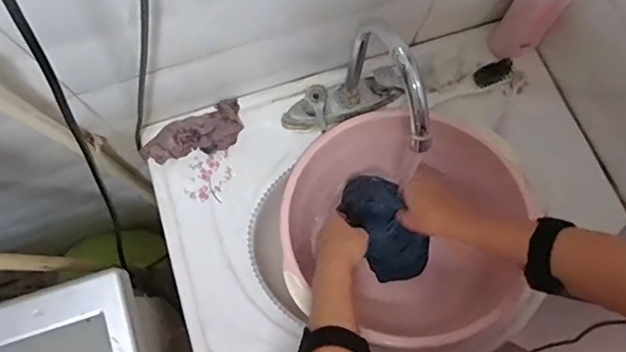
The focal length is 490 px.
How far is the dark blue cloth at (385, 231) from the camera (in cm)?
68.0
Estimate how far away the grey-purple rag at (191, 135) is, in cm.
67.7
